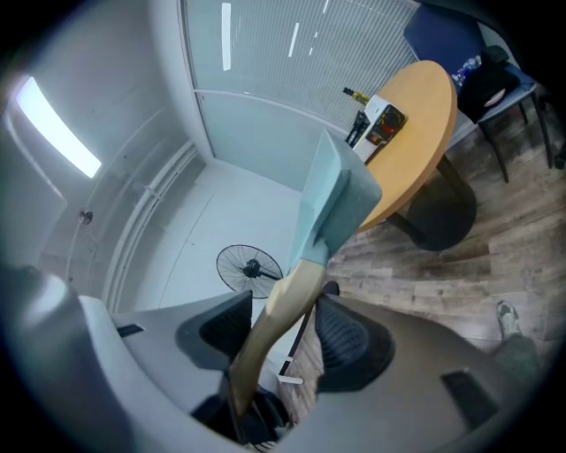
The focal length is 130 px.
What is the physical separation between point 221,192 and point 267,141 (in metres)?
1.117

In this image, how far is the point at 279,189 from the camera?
2.037m

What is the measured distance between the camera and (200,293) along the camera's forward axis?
1.597m

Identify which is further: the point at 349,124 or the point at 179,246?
the point at 179,246

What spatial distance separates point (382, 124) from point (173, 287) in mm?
2632

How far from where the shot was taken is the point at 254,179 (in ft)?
6.763

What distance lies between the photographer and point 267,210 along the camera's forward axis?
6.420 ft

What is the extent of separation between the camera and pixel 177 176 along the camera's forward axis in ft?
5.597

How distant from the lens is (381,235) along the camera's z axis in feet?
3.897

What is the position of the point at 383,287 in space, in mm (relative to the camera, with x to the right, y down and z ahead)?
(835, 518, 898)

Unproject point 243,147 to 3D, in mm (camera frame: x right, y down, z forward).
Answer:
(-518, -1019, 1567)

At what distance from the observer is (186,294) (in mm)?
1563

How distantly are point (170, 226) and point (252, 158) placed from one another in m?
1.694

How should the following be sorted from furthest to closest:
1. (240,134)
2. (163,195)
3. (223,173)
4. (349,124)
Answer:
(223,173) > (163,195) > (240,134) > (349,124)

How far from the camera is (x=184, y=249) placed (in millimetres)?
1727

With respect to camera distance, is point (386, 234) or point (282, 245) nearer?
point (386, 234)

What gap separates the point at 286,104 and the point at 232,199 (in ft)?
4.866

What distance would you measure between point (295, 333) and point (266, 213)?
1847mm

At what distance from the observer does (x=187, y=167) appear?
6.598ft

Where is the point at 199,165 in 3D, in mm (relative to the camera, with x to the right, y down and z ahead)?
(-1550, -1095, 2116)

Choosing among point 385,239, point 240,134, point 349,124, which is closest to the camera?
point 349,124

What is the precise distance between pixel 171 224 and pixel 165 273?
79.1 cm

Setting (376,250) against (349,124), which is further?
(376,250)
